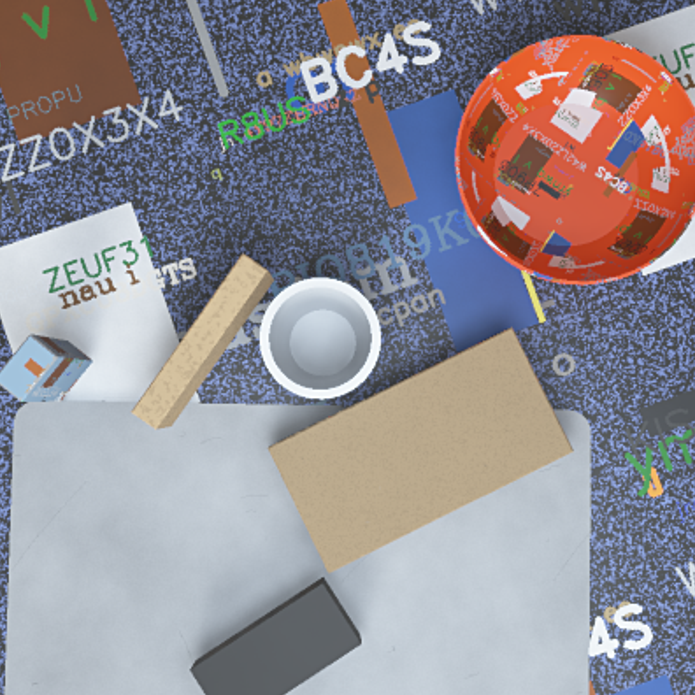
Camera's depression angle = 88 degrees
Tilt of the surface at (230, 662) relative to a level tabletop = 0 degrees
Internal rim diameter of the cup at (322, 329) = 4.8 centimeters
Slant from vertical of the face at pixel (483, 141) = 38 degrees
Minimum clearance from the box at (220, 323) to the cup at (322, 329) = 1.1 centimeters
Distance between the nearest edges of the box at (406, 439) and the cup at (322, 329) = 0.9 centimeters
